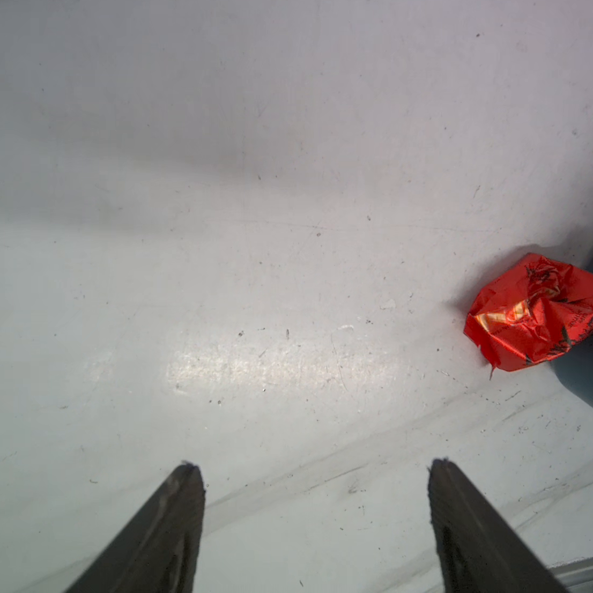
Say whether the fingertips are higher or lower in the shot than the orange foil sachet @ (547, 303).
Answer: Lower.
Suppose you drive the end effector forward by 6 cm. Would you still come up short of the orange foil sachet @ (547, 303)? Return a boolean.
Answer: True
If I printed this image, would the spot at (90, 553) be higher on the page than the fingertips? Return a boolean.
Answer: False.
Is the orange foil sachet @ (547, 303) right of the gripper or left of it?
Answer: Right.
